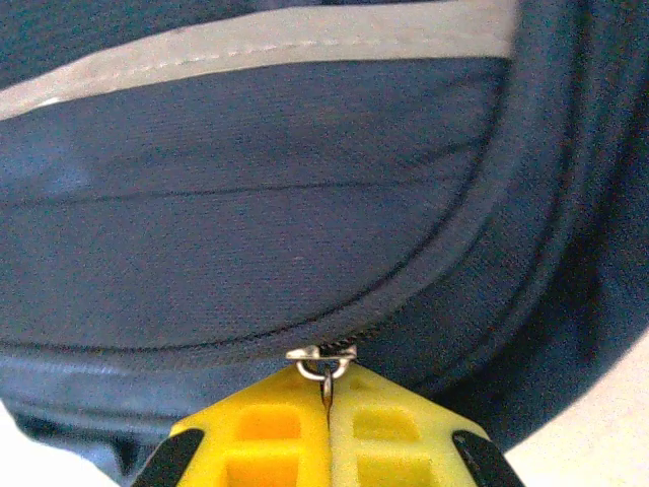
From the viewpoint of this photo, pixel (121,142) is 3.8 inches away.
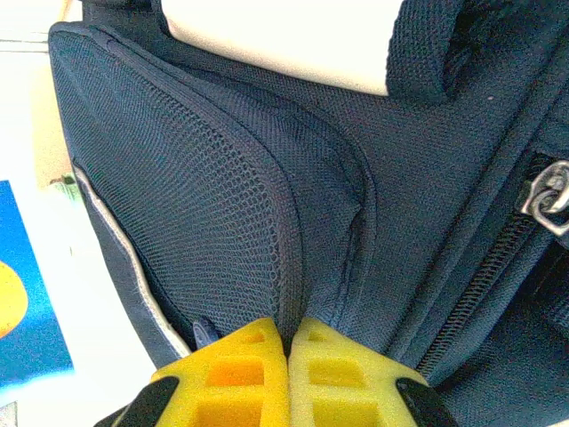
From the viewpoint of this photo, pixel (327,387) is 2.4 inches away.
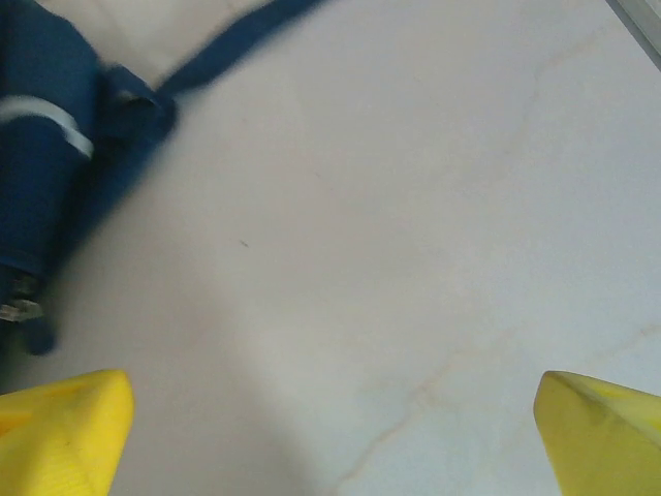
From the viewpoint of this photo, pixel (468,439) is 7.5 inches away.
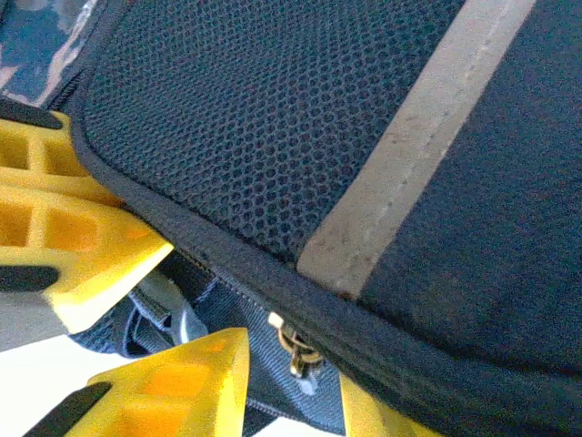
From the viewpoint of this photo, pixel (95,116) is 4.0 inches away.
